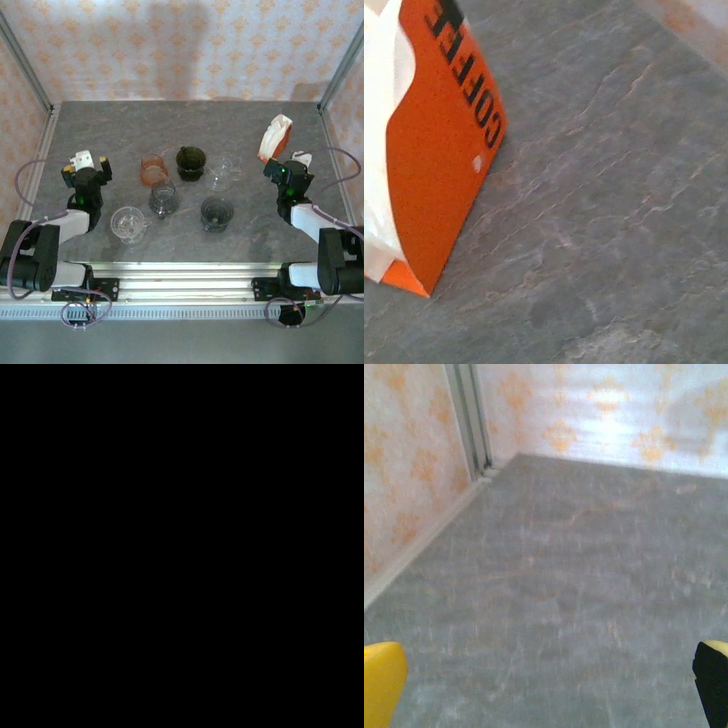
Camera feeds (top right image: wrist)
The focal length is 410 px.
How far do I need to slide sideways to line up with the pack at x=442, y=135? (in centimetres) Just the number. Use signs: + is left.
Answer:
+4.8
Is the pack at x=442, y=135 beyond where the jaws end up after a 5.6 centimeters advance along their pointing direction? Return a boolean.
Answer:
True
